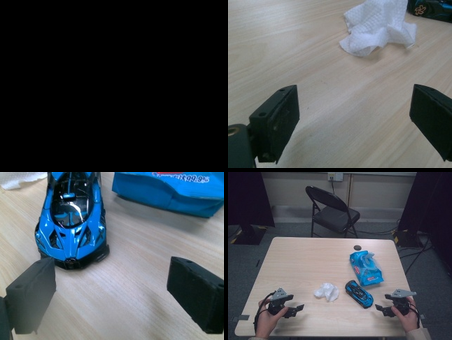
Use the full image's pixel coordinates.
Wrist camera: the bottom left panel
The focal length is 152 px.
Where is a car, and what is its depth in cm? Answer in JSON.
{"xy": [71, 217], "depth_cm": 14.7}
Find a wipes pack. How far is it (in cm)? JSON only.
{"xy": [177, 191], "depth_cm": 13.6}
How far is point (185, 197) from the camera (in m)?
0.145
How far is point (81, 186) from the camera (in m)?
0.162
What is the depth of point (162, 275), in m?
0.134
